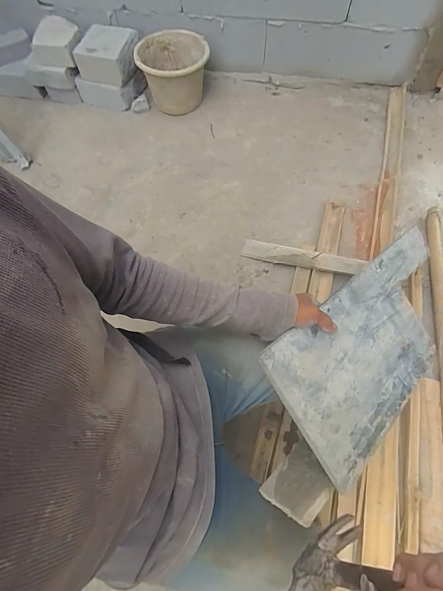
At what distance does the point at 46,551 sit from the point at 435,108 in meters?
1.677

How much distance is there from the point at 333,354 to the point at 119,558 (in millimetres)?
429

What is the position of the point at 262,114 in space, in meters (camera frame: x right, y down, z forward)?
(0.169, -0.738, 1.245)

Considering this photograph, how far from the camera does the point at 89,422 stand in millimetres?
276

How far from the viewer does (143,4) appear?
118.1 centimetres

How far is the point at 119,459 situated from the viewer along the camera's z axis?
0.319m

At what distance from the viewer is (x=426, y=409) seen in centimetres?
75.6

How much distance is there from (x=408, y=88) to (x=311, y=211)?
73.8 centimetres

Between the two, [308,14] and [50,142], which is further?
[50,142]

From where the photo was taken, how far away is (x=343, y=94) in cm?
125.9

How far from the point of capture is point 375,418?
0.515 meters

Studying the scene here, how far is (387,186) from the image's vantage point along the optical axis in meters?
1.047

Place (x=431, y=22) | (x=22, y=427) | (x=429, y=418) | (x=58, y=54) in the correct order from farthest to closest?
(x=58, y=54) > (x=431, y=22) > (x=429, y=418) > (x=22, y=427)

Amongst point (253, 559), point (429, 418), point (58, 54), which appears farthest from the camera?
point (58, 54)

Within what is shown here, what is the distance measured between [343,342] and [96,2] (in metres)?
1.566

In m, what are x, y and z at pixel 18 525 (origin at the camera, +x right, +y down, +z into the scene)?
(-0.127, 0.144, 0.191)

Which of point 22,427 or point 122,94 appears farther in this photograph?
point 122,94

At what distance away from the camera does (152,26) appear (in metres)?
1.224

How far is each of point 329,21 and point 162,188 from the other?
867mm

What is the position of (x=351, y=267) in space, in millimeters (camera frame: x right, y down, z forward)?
(379, -82, 889)

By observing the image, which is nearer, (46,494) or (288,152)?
(46,494)

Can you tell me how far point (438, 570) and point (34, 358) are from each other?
35.4cm

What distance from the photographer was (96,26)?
123.5cm
